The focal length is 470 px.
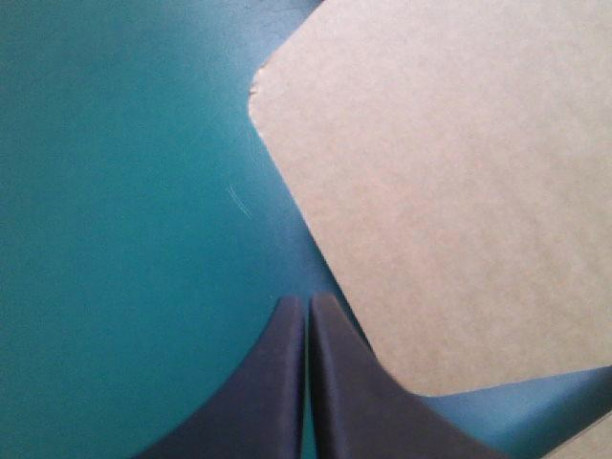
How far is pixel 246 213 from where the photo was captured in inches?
8.85

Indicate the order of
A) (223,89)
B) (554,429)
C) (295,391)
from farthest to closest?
(223,89)
(554,429)
(295,391)

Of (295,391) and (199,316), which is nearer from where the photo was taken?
(295,391)

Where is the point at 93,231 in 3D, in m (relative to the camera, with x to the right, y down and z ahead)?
(-0.102, 0.013, 0.232)

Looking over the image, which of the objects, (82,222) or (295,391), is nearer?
(295,391)

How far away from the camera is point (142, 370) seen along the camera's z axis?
0.209 m

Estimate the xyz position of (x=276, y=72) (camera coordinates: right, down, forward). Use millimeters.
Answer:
(-13, -70, 246)

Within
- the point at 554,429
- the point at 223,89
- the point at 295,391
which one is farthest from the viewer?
the point at 223,89

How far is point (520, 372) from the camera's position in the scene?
191 mm

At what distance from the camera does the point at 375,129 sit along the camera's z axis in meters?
0.229

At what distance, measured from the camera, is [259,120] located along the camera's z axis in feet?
0.783

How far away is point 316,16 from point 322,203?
10.4 cm

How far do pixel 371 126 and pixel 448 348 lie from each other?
4.19 inches

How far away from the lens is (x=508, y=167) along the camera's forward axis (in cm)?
21.6

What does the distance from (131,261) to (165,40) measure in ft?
0.402

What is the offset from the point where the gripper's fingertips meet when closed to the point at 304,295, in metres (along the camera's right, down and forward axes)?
(0.000, 0.008, 0.090)

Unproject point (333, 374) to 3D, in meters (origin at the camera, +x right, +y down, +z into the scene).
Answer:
(0.005, 0.029, 0.080)

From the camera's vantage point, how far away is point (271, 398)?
7.3 centimetres

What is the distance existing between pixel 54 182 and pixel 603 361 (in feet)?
0.858

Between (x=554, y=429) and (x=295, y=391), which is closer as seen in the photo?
(x=295, y=391)

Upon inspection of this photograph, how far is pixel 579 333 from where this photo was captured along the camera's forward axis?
0.192m

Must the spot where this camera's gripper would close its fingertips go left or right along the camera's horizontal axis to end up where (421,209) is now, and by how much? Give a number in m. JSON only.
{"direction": "right", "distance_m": 0.052}

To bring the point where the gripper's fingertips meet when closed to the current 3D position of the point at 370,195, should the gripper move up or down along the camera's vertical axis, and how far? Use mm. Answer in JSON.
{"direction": "up", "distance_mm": 36}

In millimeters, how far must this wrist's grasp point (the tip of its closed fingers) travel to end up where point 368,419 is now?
54

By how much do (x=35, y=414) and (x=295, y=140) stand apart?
6.69 inches

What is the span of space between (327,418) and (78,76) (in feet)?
0.817

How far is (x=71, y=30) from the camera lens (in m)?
0.270
